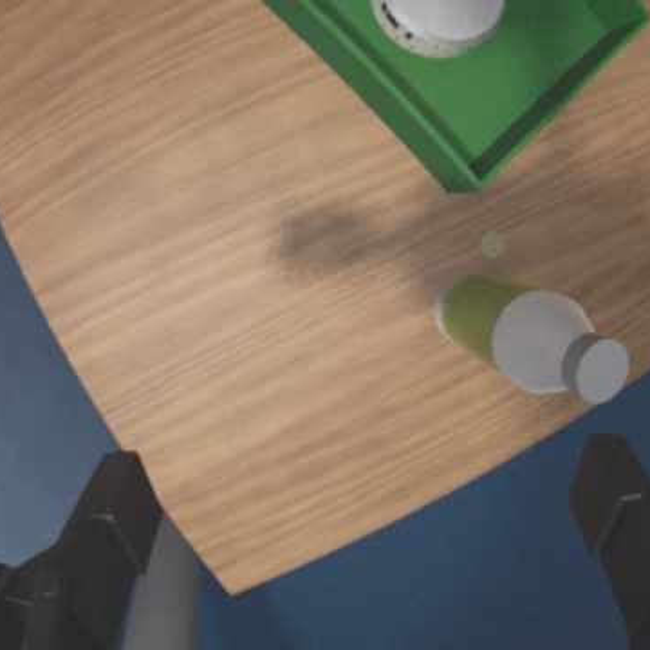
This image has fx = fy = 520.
Question: how far from the coin are the gripper tips right now
A rough figure will do. Spell it out.
Answer: Twenty-seven centimetres

Question: how much to move the arm left or right and up or down so it lines up with the spot at pixel column 504, row 33
A rough figure will do. Spell it out.
Answer: Right eleven centimetres, up ten centimetres

Question: Estimate how much forward motion is left before the fingertips come level with the spot at pixel column 324, row 486. A rough figure will do. Spell it out.
Answer: Eighteen centimetres

Question: Sideways distance, fingertips to the bottle? A rough figure will do. Spell it out.
Answer: Right eight centimetres

Question: how much do i slide the jaws over and up or down so they're lined up on the spot at pixel column 324, row 486
A rough figure will do. Spell it out.
Answer: Left three centimetres, down twenty-one centimetres

Question: The gripper needs to line up with the spot at pixel column 289, row 454; what side-to-side move does that take? A rough figure will do. Spell it out.
Answer: Left five centimetres

Question: Is the bottle still farther away than 30 centimetres along the line the tool tip is pointing?
Answer: No

